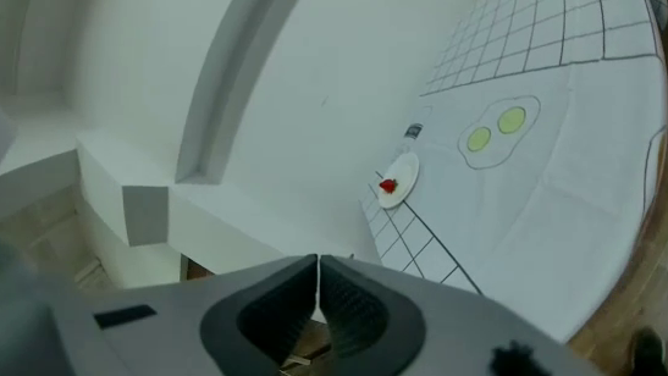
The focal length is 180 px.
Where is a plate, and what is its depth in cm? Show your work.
Location: (402, 178)
Edge pixels: (385, 208), (412, 153)
Size in the image = √((412 - 385)² + (208 - 153)²) = 61 px
Physical size ≈ 16.1 cm
Distance from the camera = focal length × physical size / size in the image = 180 × 16.1 / 61 = 47.5 cm
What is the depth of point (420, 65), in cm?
56.3
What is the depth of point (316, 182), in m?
0.752
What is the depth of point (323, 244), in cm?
82.9
